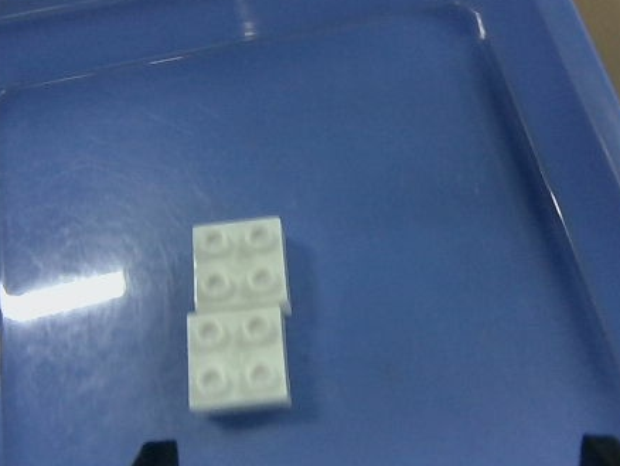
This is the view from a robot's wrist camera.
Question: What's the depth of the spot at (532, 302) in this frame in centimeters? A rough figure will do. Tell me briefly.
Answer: Along the camera's viewing axis, the spot at (532, 302) is 24 cm out.

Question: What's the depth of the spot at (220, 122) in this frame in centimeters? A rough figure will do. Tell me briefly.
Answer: Along the camera's viewing axis, the spot at (220, 122) is 28 cm out.

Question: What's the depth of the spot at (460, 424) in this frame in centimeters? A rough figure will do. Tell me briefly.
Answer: Along the camera's viewing axis, the spot at (460, 424) is 23 cm out.

